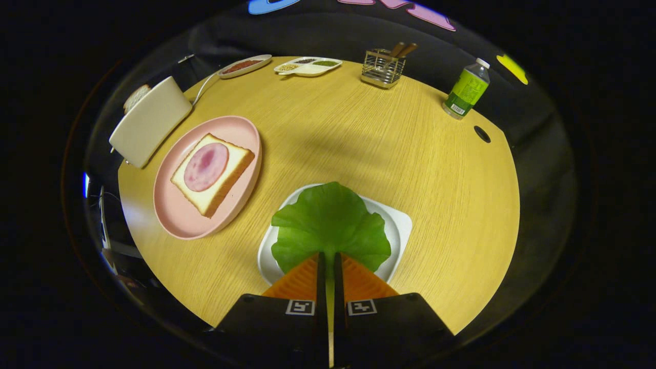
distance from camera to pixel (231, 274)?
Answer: I'd say 0.162 m.
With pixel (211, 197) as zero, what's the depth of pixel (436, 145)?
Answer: By about 0.059 m.
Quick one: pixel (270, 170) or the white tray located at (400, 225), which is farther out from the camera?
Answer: My answer is pixel (270, 170).
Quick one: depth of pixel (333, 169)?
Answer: About 0.214 m.
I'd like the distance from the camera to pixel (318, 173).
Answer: The camera is 0.212 m from pixel (318, 173).
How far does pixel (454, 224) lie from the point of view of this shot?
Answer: Pixel (454, 224) sits about 0.185 m away.
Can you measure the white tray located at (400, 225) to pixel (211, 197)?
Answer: It comes to 0.233 m.
